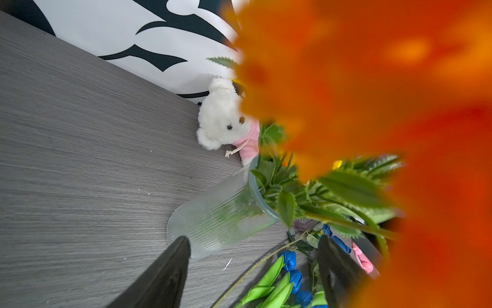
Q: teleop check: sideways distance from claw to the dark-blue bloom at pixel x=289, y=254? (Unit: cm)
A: Right 8.5 cm.
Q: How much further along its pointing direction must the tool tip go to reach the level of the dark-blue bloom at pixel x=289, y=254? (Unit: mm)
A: Approx. 174 mm.
